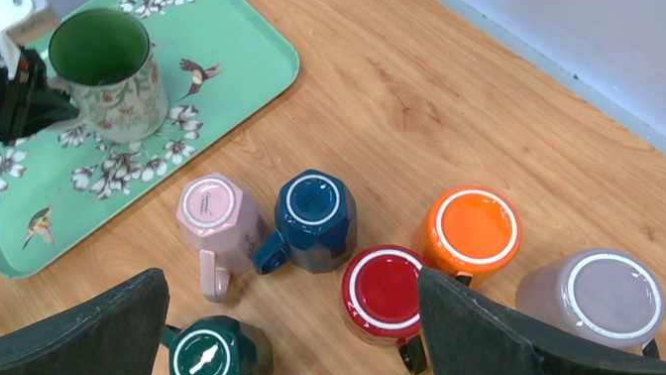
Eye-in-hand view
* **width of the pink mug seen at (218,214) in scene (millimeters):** 73
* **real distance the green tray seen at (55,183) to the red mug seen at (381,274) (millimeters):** 419
